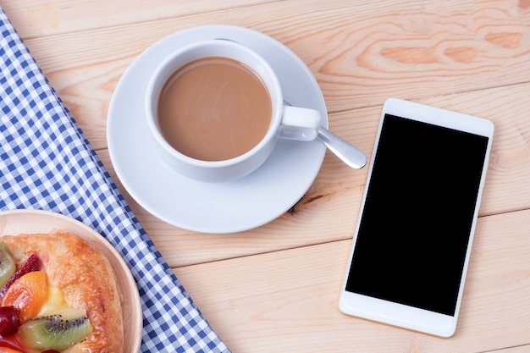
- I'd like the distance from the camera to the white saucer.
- 60.2 cm
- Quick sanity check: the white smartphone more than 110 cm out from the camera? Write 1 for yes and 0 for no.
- 0
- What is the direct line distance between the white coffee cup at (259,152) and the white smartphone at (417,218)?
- 13.3 cm
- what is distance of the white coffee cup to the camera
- 56.9 cm
